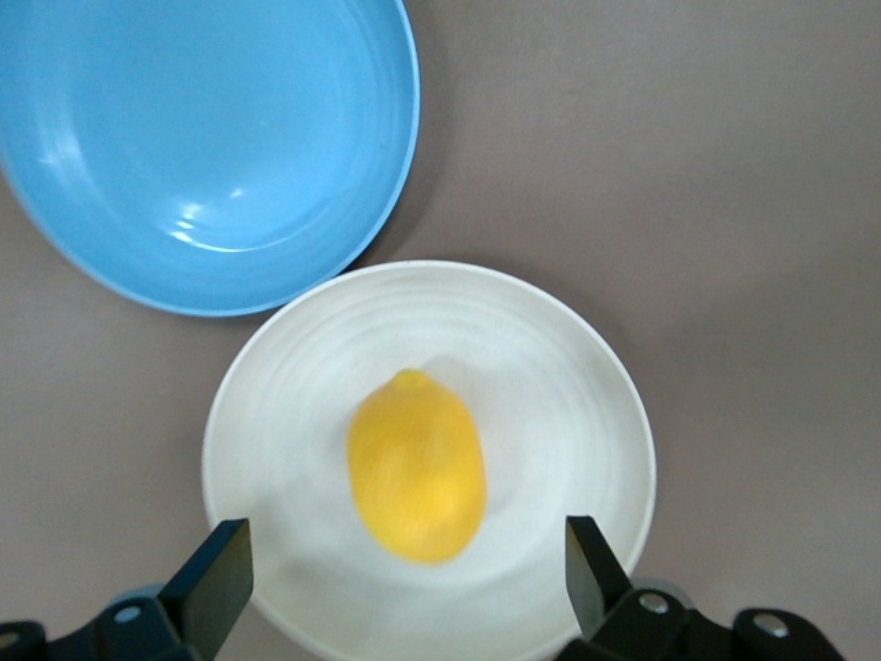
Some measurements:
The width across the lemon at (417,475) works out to 5.9cm.
